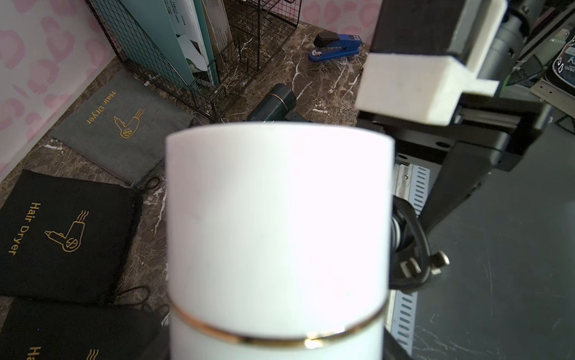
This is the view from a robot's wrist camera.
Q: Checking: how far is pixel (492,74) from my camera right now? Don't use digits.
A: Fourteen centimetres
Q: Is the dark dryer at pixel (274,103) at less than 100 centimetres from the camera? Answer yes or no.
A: Yes
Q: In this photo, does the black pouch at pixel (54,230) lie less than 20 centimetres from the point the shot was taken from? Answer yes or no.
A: No
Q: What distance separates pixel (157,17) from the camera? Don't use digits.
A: Thirty-seven centimetres
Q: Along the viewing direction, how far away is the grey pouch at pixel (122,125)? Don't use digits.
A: Forty-nine centimetres
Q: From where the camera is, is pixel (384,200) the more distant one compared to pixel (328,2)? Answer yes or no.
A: No
